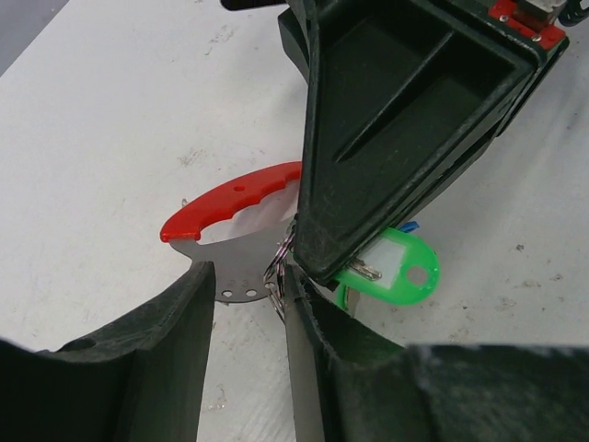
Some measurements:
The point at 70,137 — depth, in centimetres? Maybe 33.2 cm.
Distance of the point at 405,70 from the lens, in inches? 5.0 in from the camera.
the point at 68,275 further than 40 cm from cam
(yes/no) no
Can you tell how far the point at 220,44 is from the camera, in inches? 13.2 in or so.
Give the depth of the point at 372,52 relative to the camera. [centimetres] 13.1 cm from the camera.
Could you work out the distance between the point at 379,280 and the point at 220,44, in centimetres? Approximately 28.7 cm.
